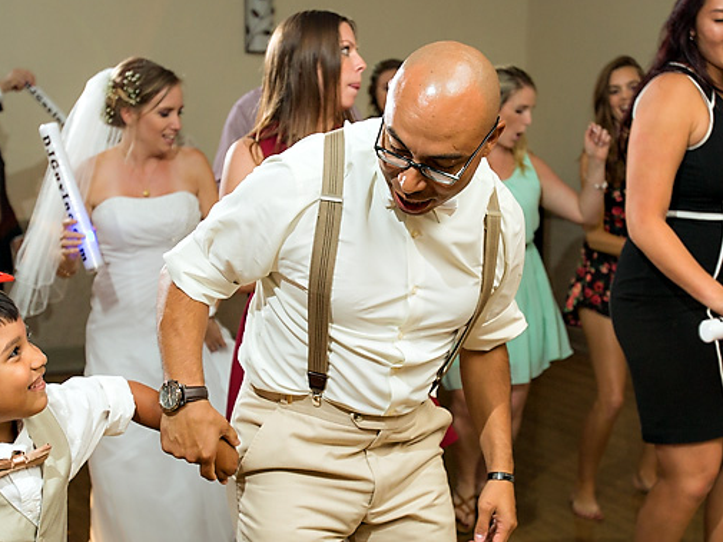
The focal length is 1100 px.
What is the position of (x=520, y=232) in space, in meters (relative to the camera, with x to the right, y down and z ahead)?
(0.26, -0.06, 1.82)

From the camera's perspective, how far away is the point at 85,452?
5.68ft

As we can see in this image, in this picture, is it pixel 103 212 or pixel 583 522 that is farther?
pixel 583 522

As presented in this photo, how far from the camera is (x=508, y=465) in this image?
1853mm

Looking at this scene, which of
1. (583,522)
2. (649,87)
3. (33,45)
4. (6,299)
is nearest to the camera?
(6,299)

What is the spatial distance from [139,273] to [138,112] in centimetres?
46

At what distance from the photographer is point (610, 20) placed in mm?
6395

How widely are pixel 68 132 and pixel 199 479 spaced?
1.07 meters

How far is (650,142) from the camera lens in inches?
97.6

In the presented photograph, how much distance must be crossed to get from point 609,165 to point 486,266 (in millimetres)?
2086

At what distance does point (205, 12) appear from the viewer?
6.23 metres

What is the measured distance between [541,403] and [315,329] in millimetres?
3688

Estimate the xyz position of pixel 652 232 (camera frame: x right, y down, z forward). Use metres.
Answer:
(0.66, -0.09, 2.48)

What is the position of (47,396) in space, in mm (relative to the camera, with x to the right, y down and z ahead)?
(-474, 191, 1679)

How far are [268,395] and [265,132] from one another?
2.77 ft

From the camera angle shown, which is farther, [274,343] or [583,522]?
[583,522]

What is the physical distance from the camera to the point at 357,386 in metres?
1.75

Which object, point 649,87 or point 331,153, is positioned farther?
point 649,87

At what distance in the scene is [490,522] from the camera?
1.83 m

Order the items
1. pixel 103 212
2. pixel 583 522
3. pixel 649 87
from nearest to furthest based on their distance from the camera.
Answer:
pixel 649 87 → pixel 103 212 → pixel 583 522

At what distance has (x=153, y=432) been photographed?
3.07 meters

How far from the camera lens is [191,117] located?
628 cm

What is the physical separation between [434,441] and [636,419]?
10.5ft
